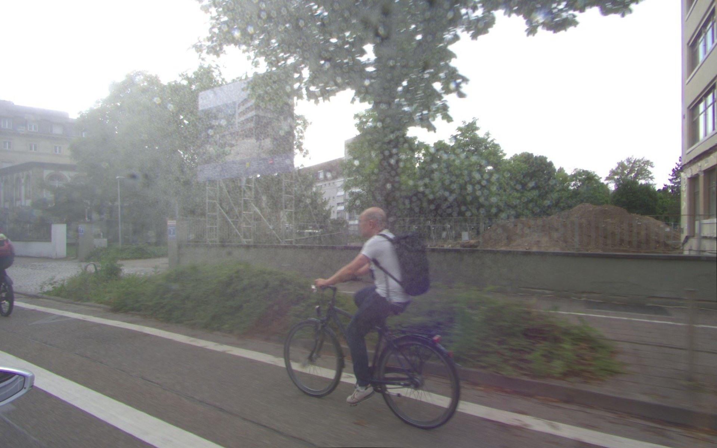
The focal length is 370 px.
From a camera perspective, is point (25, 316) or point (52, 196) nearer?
point (25, 316)

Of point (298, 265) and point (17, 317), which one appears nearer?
point (17, 317)

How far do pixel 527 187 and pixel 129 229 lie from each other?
197 ft

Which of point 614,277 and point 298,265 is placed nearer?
point 614,277

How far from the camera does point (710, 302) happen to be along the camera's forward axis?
668 centimetres

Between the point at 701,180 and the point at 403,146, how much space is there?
2383 centimetres

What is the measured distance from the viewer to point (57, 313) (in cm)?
717

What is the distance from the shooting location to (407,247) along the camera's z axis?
2870 millimetres

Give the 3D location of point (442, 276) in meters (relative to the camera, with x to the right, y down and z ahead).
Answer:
(0.63, 0.33, 2.78)

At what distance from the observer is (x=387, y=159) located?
18.3ft

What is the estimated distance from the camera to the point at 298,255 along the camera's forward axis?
38.1ft

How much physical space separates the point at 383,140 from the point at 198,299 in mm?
4471

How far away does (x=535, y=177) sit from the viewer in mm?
75828

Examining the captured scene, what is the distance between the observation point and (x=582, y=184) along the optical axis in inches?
2846

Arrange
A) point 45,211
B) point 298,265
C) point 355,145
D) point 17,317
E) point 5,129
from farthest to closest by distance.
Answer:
point 5,129 → point 45,211 → point 298,265 → point 17,317 → point 355,145

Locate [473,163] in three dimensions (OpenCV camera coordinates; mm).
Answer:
(10078, -5709, 32233)

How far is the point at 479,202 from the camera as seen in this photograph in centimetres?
4720

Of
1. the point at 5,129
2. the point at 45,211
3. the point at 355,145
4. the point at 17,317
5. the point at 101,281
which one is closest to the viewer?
the point at 355,145

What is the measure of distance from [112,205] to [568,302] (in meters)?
38.4

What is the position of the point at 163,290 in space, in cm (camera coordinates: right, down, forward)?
(-392, 115, 734)

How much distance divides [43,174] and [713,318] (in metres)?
47.7

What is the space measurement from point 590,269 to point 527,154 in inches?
2555

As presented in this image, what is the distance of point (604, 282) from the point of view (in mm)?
7510
